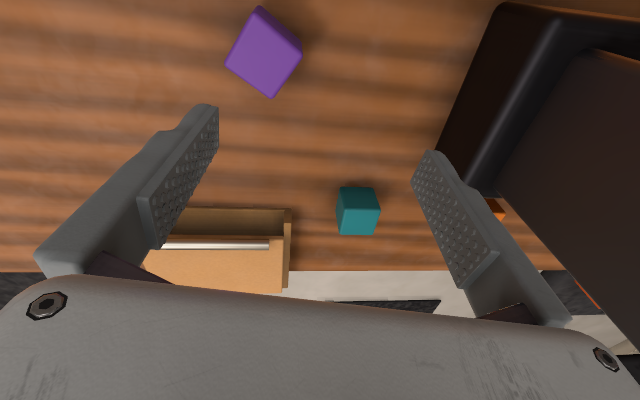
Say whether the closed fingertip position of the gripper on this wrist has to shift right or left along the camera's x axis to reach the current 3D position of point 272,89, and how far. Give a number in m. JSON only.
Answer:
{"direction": "left", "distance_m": 0.044}

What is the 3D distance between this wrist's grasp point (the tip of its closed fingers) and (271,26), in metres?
0.14

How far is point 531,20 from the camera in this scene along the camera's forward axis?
221 mm

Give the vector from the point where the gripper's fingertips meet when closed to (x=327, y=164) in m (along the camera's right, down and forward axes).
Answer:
(0.008, -0.020, 0.221)

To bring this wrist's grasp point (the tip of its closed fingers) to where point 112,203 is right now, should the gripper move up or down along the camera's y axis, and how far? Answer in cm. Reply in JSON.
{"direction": "down", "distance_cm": 2.8}

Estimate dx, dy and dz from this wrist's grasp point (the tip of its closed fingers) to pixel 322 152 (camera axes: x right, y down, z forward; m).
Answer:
(0.001, -0.034, 0.208)

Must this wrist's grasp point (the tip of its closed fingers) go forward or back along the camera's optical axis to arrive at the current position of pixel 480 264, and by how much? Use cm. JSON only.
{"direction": "back", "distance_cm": 4.9}

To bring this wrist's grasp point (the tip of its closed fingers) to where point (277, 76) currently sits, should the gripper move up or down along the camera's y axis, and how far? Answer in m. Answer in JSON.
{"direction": "up", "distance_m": 0.080}

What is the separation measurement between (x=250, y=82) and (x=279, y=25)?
0.06 metres

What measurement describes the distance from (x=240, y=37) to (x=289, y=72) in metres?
0.05

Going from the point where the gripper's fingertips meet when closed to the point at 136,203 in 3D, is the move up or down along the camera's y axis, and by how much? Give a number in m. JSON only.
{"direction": "down", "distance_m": 0.028}

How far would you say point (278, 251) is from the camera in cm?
40.2

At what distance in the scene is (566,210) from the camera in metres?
0.22

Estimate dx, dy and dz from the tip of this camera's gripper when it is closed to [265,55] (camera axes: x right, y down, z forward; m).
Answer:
(-0.047, -0.093, 0.085)

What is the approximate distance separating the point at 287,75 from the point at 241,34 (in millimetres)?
46

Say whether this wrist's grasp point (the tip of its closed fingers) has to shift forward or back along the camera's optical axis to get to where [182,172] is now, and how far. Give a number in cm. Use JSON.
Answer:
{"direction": "back", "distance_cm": 4.6}

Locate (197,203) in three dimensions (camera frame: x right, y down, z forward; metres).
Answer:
(-0.173, 0.005, 0.390)

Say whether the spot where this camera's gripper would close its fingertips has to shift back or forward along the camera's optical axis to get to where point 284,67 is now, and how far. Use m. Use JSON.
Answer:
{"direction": "forward", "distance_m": 0.092}

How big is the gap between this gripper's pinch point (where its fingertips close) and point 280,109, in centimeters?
18.9

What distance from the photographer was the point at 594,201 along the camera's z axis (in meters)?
0.20
